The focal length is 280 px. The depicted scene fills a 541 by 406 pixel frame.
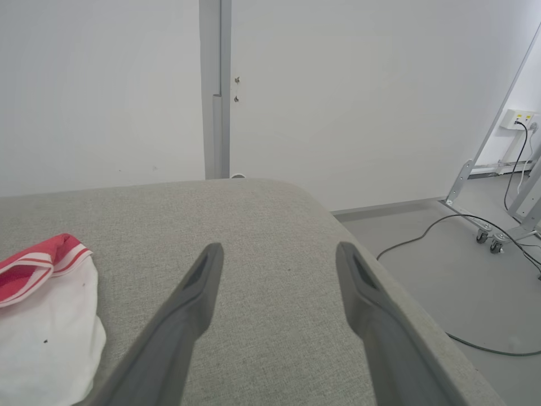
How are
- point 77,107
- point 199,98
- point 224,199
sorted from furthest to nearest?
point 199,98 → point 77,107 → point 224,199

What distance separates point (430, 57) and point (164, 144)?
0.739 metres

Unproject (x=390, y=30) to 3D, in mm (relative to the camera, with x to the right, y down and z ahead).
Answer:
(293, -420, 665)

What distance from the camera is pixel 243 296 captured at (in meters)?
0.254

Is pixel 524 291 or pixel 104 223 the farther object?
pixel 524 291

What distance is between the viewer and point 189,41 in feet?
1.594

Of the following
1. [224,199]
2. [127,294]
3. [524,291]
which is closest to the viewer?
[127,294]

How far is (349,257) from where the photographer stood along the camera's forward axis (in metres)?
0.092

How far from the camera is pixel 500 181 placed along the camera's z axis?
1554mm

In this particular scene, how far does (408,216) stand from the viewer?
1183 mm

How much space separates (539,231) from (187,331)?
56.99 inches

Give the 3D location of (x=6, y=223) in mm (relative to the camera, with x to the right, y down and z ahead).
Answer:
(-286, 22, 293)

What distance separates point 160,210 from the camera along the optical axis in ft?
1.156

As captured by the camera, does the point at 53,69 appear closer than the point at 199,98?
Yes

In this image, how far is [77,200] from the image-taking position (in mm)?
352

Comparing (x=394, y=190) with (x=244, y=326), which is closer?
(x=244, y=326)

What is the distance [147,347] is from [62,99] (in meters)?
0.540

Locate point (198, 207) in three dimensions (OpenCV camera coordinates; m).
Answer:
(-0.096, 0.007, 0.370)

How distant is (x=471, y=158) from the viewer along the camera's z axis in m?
1.108

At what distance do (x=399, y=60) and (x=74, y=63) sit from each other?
72.9 centimetres

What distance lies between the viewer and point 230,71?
0.576 meters

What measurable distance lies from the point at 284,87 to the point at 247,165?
209 mm

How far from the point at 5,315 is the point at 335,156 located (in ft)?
2.490
